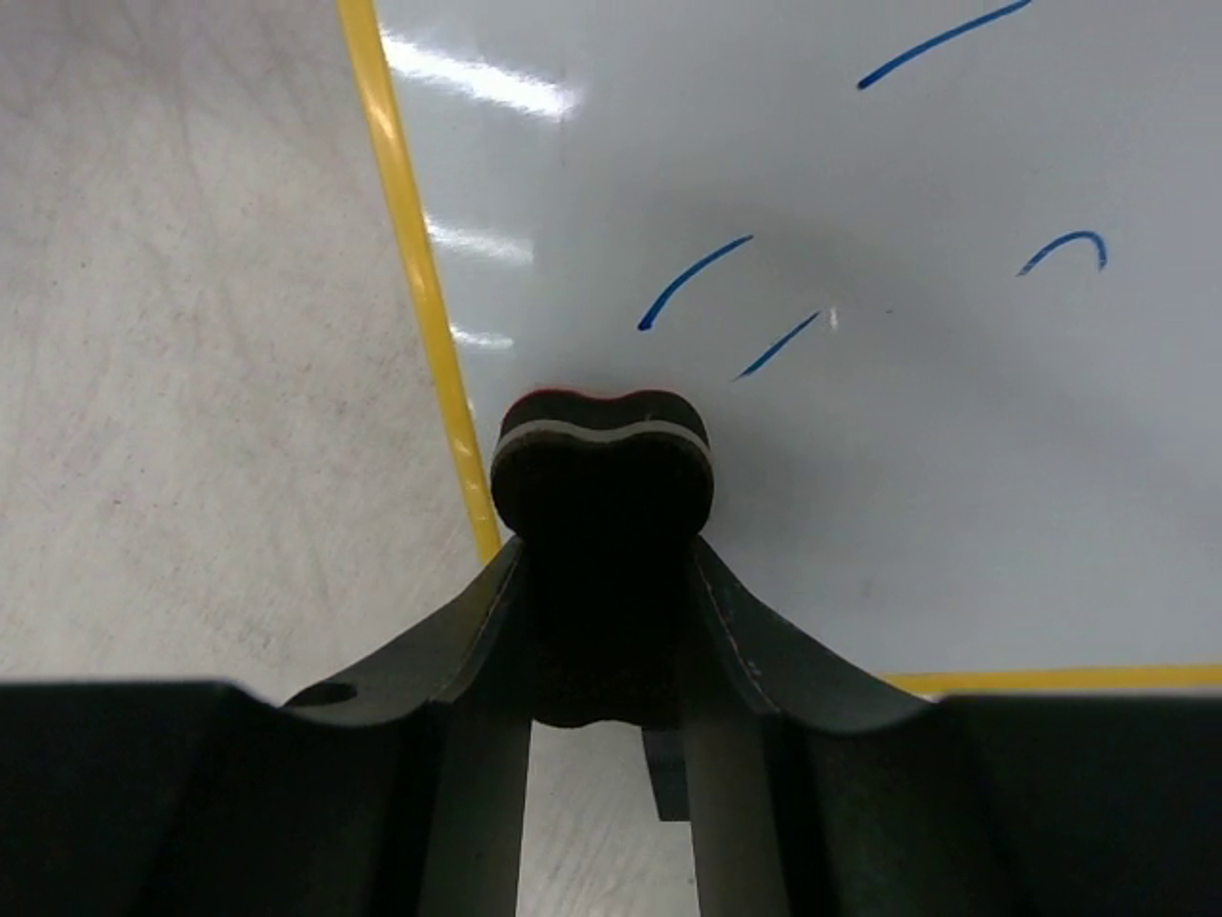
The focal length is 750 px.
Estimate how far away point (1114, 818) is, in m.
0.031
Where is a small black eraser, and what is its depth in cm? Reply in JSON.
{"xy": [606, 469], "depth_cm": 12.9}
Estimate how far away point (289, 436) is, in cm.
22.9
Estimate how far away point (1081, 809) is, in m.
0.032
